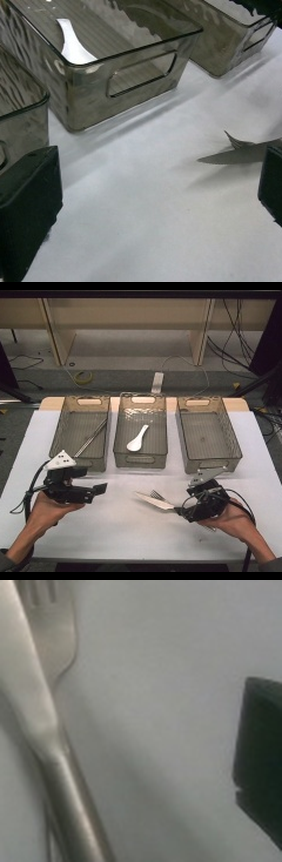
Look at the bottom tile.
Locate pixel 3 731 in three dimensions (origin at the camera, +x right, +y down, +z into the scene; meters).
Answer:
(-0.040, 0.003, 0.145)

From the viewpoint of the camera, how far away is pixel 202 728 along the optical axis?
0.152m

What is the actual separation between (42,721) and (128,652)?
40 millimetres

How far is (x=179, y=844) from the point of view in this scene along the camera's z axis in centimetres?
14.2

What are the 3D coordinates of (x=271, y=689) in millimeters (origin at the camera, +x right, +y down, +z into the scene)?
(23, -6, 97)

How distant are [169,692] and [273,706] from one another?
64 mm

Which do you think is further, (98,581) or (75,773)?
(98,581)

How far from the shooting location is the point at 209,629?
6.36 inches

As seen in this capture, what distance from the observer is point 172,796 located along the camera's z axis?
145mm

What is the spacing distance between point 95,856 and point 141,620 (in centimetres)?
7.3

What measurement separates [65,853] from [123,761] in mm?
31

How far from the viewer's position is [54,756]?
5.10 inches

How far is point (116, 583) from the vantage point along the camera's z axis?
16.3cm

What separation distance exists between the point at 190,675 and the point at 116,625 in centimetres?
2.8

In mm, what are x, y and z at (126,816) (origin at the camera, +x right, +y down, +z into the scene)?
(-5, 26, 142)

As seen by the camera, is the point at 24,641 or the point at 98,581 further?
the point at 98,581

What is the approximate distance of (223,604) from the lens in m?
0.165

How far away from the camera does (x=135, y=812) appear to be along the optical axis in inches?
5.63

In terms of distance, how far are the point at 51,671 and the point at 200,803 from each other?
56 millimetres

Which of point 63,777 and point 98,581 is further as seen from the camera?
point 98,581

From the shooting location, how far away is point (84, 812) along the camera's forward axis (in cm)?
13.0
